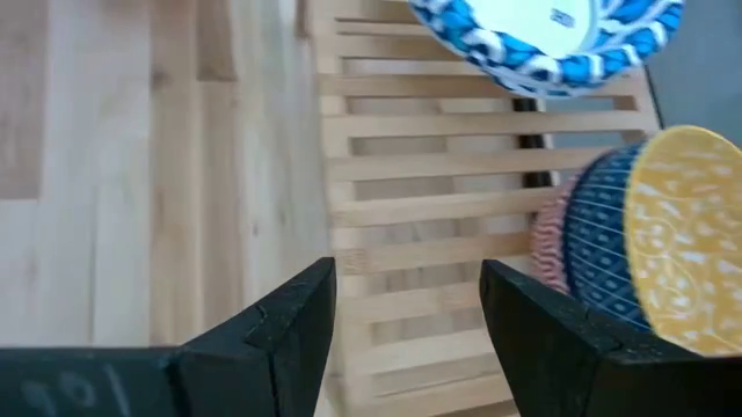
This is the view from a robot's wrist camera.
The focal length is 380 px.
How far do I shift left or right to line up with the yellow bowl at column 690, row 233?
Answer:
16.5 cm right
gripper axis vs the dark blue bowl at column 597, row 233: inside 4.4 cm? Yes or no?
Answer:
no
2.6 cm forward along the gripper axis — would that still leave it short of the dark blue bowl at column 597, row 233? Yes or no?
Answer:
yes
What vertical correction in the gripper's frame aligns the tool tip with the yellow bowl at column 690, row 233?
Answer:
2.9 cm down
